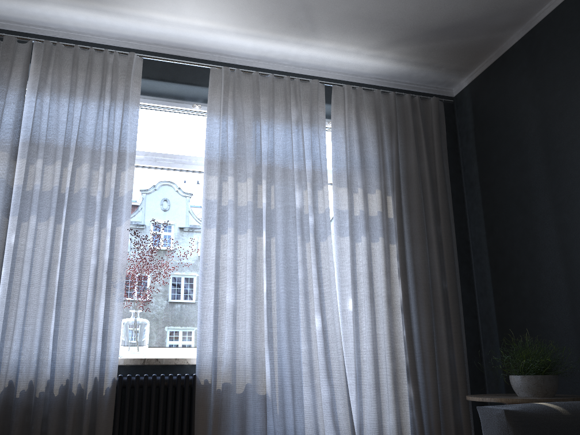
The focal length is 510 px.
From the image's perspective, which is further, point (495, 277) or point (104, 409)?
point (495, 277)

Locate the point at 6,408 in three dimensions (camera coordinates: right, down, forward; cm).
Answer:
(-148, 100, 264)

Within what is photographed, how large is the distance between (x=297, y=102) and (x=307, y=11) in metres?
0.60

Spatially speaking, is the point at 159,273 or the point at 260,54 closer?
the point at 159,273

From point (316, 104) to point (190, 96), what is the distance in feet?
3.08

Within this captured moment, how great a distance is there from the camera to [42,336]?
274 centimetres

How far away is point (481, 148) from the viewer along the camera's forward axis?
3.88 m

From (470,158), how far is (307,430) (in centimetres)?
238

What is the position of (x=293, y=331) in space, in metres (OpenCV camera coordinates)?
(0.02, 0.70, 3.11)

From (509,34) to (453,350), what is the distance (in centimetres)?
222

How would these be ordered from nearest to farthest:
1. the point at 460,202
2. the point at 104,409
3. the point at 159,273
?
the point at 104,409, the point at 159,273, the point at 460,202

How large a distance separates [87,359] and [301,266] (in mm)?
1363

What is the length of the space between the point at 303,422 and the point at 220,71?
235 centimetres

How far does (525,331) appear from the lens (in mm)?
3291

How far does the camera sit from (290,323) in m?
3.13

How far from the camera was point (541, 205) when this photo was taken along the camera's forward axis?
10.6 feet

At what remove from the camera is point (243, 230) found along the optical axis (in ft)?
10.6

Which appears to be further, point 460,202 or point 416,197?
point 460,202

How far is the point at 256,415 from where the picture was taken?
2.92m

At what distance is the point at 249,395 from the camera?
2.99 meters

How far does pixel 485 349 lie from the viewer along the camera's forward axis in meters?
3.66

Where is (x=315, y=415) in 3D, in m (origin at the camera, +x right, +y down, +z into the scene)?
(0.15, 1.17, 2.99)

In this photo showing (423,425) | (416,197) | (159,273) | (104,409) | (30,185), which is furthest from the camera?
(416,197)
